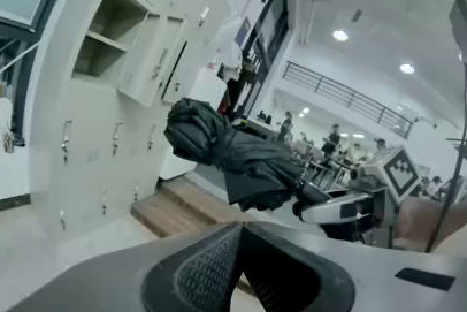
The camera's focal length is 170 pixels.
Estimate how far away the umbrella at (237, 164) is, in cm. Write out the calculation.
Physical span ~ 20.6 cm
Opposite edges: (166, 124), (293, 195)
Span in pixels = sqrt((293 - 166)**2 + (195 - 124)**2) = 145 px
Depth = focal length * physical span / span in pixels = 170 * 20.6 / 145 = 24.2 cm
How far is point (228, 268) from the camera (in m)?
0.086
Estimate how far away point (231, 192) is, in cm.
22.8
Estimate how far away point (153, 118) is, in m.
1.083
